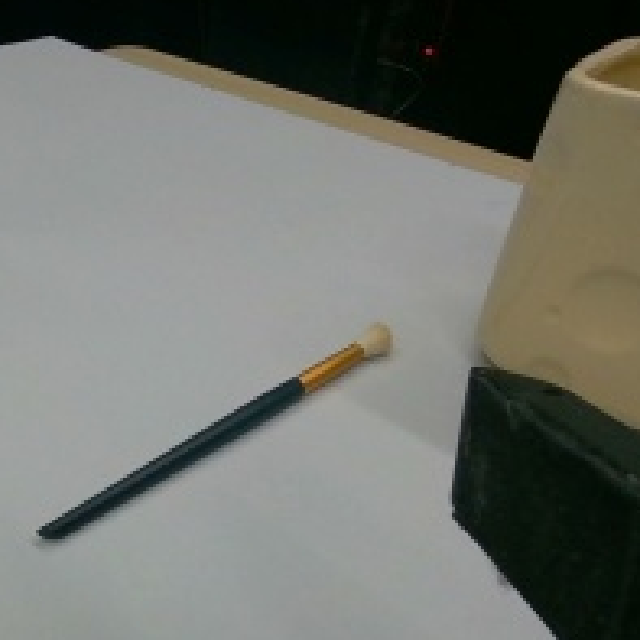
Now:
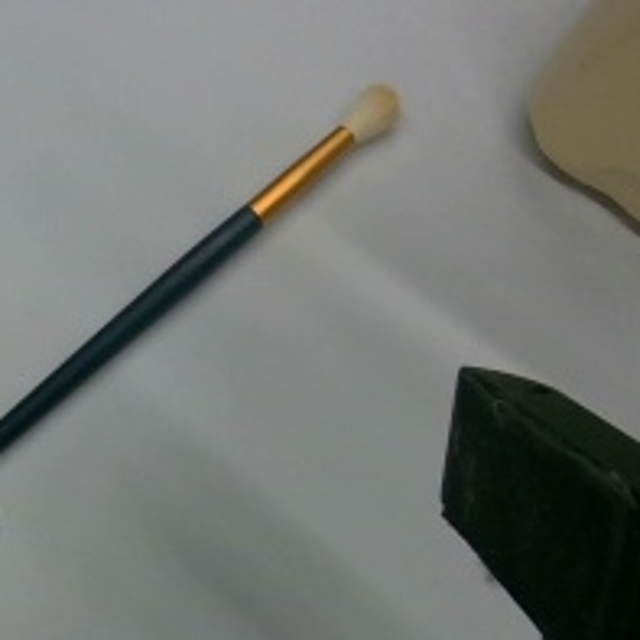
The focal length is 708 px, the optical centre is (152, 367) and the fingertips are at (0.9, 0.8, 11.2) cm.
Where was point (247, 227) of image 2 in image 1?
[295, 389]
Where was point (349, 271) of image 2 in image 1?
[368, 423]
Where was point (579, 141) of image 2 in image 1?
[513, 344]
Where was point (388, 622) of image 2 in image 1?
[421, 636]
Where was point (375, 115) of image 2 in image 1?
[377, 338]
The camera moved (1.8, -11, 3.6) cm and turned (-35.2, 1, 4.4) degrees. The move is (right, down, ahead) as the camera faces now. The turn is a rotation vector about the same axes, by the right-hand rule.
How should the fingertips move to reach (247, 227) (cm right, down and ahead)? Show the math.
Match in image 1: (295, 389)
Lens distortion: small
Corrected for the turn = (295, 389) rotated by (35.2, -1, -4.4) degrees = (291, -113)
Disparity in y = -113 - 227 = -340 px
Pixels from centre = -113 - 367 = -480 px
Depth = (focal length * move down - pixels from centre * move ahead) / disparity = (708 * (-11) - (-480) * 3.6) / (-340) = (-7788 - (-1728)) / (-340) = -6060 / (-340) = 17.8 cm
Right of the camera = (x - centre x) * depth / focal length = (247 - 152) * 17.8 / 708 = 2.4 cm
Down from the camera = (y - centre y) * depth / focal length = (227 - 367) * 17.8 / 708 = -3.5 cm
Offset = (right, down, depth) - fingertips = (2.4, -3.5, 17.8) - (0.9, 0.8, 11.2) = (1.5, -4.3, 6.6) cm
Is that point where the fingertips would close? no
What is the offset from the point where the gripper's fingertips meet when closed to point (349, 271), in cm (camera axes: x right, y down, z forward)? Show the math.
Match in image 1: (368, 423)
Lens distortion: small
Corrected for the turn = (368, 423) rotated by (35.2, -1, -4.4) degrees = (374, -73)
Disparity in y = -73 - 271 = -344 px
Pixels from centre = -73 - 367 = -440 px
Depth = (focal length * move down - pixels from centre * move ahead) / disparity = (708 * (-11) - (-440) * 3.6) / (-344) = (-7788 - (-1584)) / (-344) = -6204 / (-344) = 18.0 cm
Right of the camera = (x - centre x) * depth / focal length = (349 - 152) * 18.0 / 708 = 5.0 cm
Down from the camera = (y - centre y) * depth / focal length = (271 - 367) * 18.0 / 708 = -2.4 cm
Offset = (right, down, depth) - fingertips = (5.0, -2.4, 18.0) - (0.9, 0.8, 11.2) = (4.1, -3.2, 6.8) cm
Is that point where the fingertips would close? no
